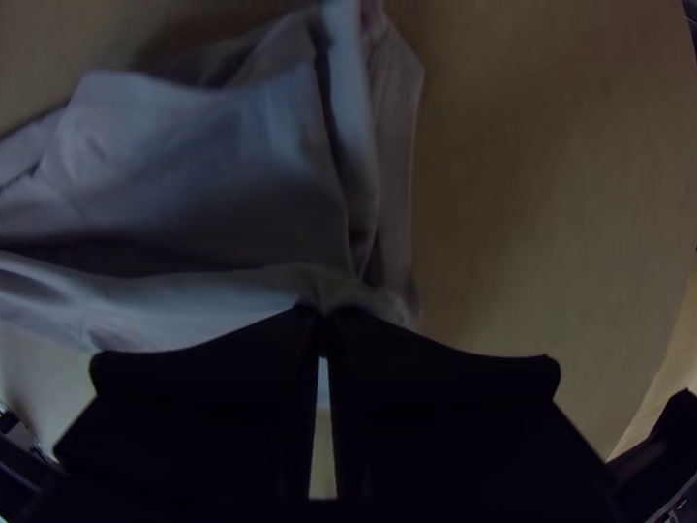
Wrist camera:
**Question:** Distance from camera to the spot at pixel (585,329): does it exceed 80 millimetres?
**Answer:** Yes

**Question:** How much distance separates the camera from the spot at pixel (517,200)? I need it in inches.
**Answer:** 6.4 inches

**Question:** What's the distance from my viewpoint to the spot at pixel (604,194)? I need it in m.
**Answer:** 0.159 metres

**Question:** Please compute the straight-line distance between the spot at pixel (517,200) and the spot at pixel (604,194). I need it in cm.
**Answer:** 6.8 centimetres

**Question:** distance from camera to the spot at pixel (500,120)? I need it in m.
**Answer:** 0.148 metres

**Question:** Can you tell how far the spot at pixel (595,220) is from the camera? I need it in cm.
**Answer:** 16.5 centimetres

